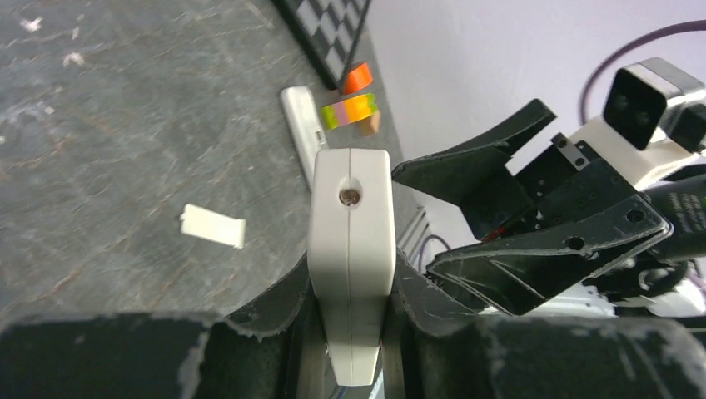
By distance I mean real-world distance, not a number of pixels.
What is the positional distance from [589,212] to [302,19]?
15.53 inches

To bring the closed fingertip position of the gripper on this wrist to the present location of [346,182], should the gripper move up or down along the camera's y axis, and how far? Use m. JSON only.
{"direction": "up", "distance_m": 0.023}

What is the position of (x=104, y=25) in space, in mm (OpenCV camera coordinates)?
(-179, -123, 250)

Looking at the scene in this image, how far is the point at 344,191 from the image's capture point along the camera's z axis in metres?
0.090

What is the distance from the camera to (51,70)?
0.218 meters

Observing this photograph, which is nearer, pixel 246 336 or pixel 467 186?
pixel 246 336

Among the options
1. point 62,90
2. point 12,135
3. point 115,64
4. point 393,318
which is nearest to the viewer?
point 393,318

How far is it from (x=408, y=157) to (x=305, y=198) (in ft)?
1.404

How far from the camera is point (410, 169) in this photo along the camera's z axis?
0.830 ft

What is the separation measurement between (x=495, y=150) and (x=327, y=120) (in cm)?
29.0

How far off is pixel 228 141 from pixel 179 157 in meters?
0.058

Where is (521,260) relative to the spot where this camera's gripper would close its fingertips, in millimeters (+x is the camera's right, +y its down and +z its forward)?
(96, 16, 58)

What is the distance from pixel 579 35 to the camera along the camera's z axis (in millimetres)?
626

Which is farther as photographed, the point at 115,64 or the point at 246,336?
the point at 115,64

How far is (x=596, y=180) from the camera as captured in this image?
22.6cm

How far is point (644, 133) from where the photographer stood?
0.216 meters

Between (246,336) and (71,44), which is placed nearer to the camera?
(246,336)

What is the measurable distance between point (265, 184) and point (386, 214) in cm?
30.9

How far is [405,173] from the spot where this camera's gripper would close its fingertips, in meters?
0.116

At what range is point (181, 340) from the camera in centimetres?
3.2

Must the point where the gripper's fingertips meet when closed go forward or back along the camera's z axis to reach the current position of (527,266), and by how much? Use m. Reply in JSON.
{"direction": "forward", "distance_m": 0.062}

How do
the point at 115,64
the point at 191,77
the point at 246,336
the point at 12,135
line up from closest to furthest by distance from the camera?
1. the point at 246,336
2. the point at 12,135
3. the point at 115,64
4. the point at 191,77

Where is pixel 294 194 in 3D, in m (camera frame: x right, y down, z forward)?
(-0.075, -0.008, 0.417)

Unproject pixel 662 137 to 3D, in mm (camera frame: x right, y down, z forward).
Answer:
(182, -38, 214)

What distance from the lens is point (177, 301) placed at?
267mm

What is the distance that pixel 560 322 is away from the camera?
0.034m

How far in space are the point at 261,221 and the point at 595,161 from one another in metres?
0.286
